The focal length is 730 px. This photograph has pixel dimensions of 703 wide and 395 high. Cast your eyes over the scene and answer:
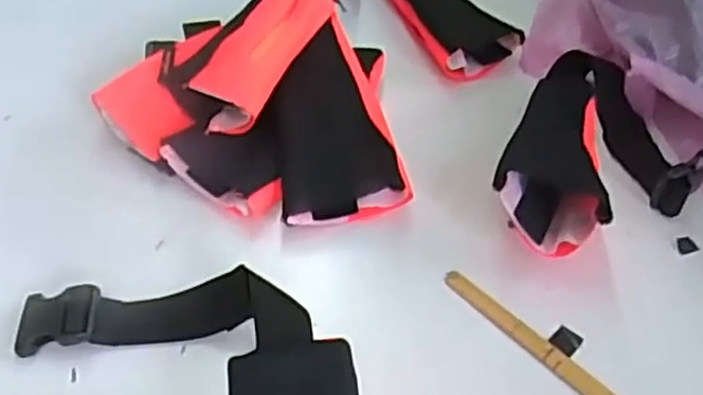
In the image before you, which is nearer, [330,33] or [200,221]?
[200,221]

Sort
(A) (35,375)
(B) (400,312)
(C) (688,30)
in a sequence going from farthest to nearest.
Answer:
(C) (688,30) → (B) (400,312) → (A) (35,375)

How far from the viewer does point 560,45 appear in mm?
772

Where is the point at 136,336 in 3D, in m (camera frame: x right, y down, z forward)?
(-0.154, 0.099, 0.532)

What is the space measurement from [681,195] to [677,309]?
107mm

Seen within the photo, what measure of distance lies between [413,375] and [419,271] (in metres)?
0.089

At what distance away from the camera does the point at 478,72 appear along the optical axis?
0.746 m

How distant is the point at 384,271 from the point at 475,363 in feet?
0.334

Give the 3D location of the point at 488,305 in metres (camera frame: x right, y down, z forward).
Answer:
(0.106, 0.083, 0.573)

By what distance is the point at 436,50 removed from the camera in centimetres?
72.8

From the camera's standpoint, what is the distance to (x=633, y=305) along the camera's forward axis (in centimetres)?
56.9

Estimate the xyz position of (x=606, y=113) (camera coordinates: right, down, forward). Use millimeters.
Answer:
(242, -80, 697)

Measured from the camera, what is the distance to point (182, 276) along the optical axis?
1.899ft

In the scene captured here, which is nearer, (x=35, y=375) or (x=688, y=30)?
(x=35, y=375)

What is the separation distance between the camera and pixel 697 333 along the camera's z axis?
550mm

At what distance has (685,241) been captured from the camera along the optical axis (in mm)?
616

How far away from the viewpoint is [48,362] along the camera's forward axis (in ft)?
1.706

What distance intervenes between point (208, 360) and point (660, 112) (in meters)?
0.466

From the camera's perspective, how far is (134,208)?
61.1cm

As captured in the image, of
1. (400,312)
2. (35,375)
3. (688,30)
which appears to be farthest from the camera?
(688,30)

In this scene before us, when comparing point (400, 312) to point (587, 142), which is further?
point (587, 142)

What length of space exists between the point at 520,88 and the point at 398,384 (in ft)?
1.141

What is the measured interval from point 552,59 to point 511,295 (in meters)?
0.291
